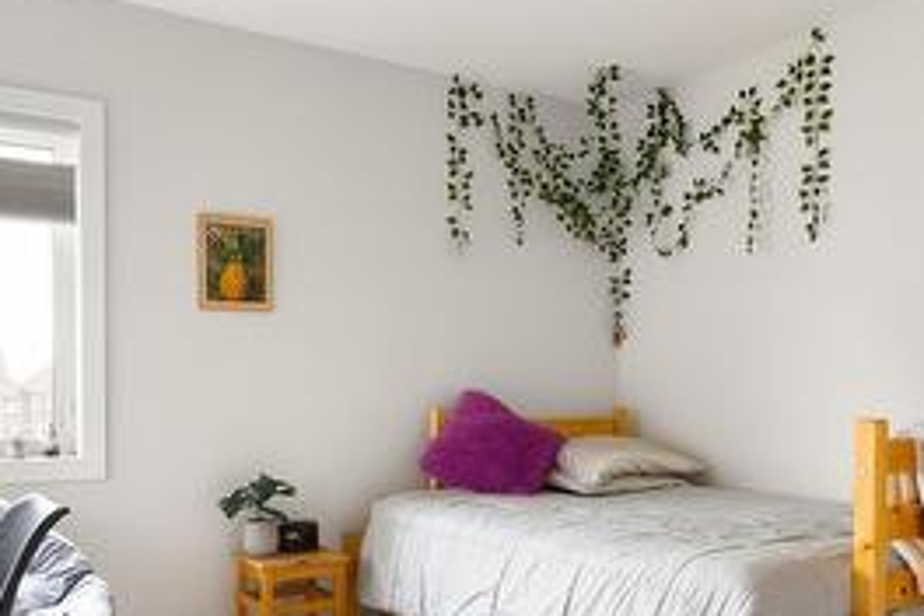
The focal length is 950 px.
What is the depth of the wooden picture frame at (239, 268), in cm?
366.0
